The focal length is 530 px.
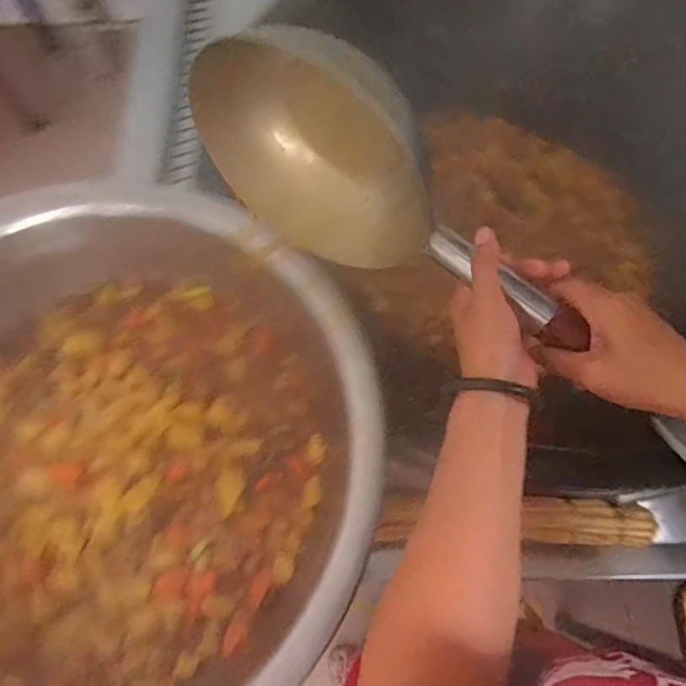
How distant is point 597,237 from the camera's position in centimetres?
112.1

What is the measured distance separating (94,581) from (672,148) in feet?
3.874

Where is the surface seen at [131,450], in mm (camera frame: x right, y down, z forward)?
(-228, 116, 568)

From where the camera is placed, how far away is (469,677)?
30.5 cm

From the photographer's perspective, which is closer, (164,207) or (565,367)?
(565,367)

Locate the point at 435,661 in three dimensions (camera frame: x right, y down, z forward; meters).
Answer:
(0.054, 0.186, 0.310)

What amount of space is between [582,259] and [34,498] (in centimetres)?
108.5

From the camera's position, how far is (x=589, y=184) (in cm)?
110.6

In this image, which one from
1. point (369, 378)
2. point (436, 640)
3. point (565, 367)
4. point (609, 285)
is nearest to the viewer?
point (436, 640)

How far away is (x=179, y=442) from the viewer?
583mm

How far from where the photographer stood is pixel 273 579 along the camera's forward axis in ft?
1.823

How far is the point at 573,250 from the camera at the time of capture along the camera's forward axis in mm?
1148

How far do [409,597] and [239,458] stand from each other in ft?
1.001

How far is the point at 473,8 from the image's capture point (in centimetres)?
106.8

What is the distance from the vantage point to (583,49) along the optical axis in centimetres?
103.7

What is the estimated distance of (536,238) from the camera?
1.183 metres

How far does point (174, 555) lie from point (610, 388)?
1.446 feet

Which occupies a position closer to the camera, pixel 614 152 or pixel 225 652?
pixel 225 652

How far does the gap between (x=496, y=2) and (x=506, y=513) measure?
3.520 ft

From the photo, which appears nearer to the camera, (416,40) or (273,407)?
(273,407)

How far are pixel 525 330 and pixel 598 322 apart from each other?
0.179ft

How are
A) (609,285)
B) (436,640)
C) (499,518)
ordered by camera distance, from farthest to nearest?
(609,285) > (499,518) > (436,640)

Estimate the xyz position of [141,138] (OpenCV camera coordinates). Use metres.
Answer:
(-0.331, -0.335, 0.866)
